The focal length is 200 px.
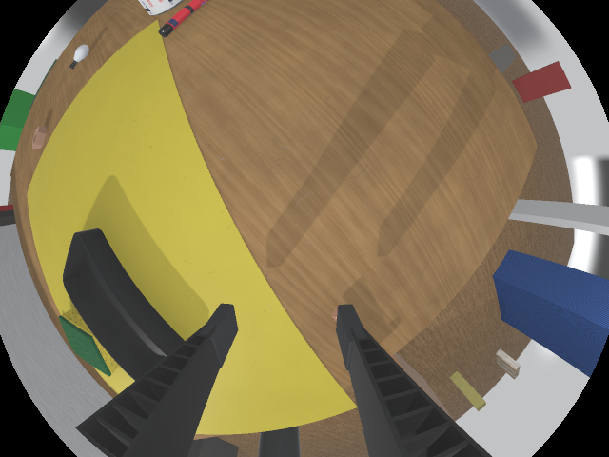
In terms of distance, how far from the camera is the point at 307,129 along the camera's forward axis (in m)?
0.119

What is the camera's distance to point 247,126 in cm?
11.6

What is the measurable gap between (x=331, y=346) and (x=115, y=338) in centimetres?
22.5

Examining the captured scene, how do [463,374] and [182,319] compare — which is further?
[463,374]

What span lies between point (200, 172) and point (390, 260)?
14.5cm

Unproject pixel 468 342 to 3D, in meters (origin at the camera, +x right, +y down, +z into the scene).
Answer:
(1.544, 1.070, 1.218)

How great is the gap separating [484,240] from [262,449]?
0.512 meters

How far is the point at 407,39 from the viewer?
11.1 cm

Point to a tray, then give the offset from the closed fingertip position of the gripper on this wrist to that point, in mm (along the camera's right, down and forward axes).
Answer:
(109, 311), offset (-187, 31, 14)

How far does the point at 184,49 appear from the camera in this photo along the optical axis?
0.102 metres

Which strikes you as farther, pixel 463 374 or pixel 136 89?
pixel 463 374

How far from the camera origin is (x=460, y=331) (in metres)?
1.180

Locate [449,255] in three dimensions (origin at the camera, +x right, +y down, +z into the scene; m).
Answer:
(0.122, 0.023, 0.137)

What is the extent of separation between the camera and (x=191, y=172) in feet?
0.384

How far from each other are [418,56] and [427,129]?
0.081 meters

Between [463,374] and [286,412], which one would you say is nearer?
[286,412]

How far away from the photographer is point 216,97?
0.112m

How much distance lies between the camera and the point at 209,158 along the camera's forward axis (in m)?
0.118
